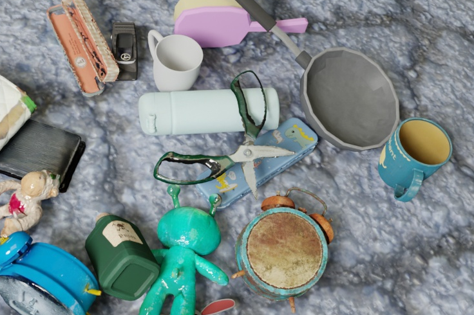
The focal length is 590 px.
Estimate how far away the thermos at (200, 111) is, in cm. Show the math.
Opposite edges: (138, 114), (279, 107)
Actual size across the line of sight ≈ 21.2 cm
Apparent size = √((279 - 138)² + (114 - 107)²) = 141 px
Distance = focal length × actual size / apparent size = 590 × 21.2 / 141 = 88.7 cm
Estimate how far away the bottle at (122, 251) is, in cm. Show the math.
Opposite edges: (96, 217), (139, 297)
Actual size across the line of sight ≈ 11.7 cm
Apparent size = √((139 - 96)² + (297 - 217)²) = 91 px
Distance = focal length × actual size / apparent size = 590 × 11.7 / 91 = 75.9 cm
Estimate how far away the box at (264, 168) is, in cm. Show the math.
Opposite edges: (204, 196), (310, 127)
Actual size across the line of sight ≈ 18.9 cm
Apparent size = √((310 - 204)² + (196 - 127)²) = 126 px
Distance = focal length × actual size / apparent size = 590 × 18.9 / 126 = 88.5 cm
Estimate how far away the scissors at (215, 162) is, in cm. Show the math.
Opposite edges: (257, 75), (160, 180)
Actual size across the line of sight ≈ 20.3 cm
Apparent size = √((257 - 160)² + (180 - 75)²) = 143 px
Distance = focal length × actual size / apparent size = 590 × 20.3 / 143 = 83.8 cm
